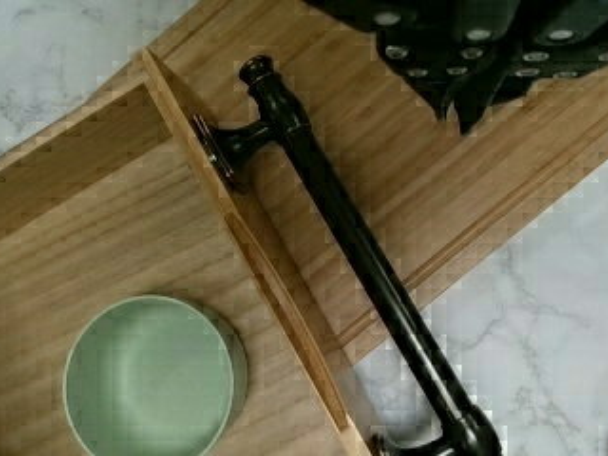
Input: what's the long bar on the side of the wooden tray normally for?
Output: It's a handle for gripping and lifting or pulling the tray.
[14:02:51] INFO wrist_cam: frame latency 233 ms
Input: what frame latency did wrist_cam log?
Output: The wrist_cam logged a frame latency of 233 ms.
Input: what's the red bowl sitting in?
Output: It's green, and it's in the wooden tray.
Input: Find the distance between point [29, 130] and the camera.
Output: around 0.497 m
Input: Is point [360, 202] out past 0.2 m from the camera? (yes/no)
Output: yes
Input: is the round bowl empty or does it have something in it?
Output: The bowl looks empty.
